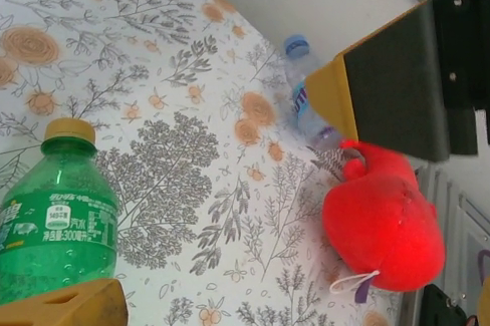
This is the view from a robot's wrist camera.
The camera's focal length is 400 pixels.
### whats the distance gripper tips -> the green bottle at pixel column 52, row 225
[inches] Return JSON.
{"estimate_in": 6.7}

